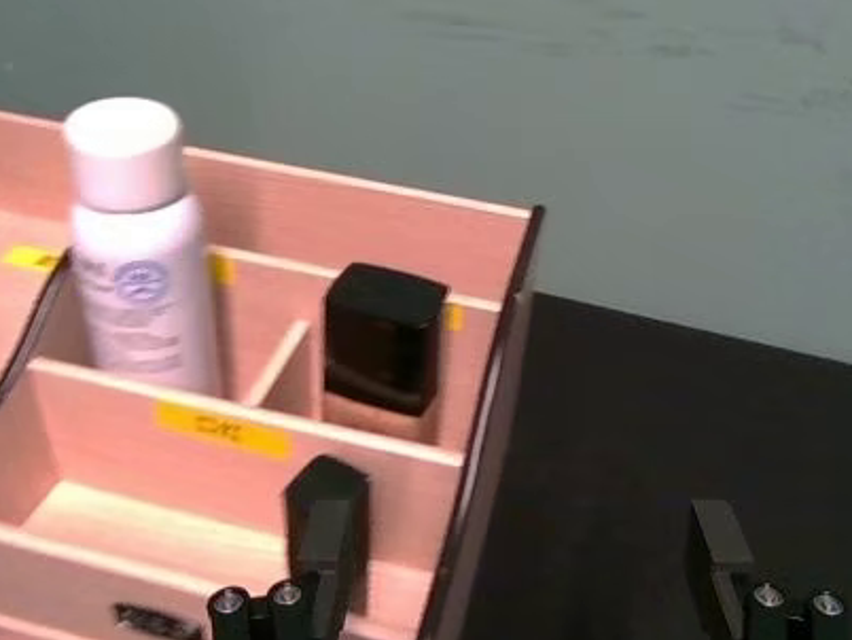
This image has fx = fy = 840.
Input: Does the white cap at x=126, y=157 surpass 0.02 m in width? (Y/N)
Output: Y
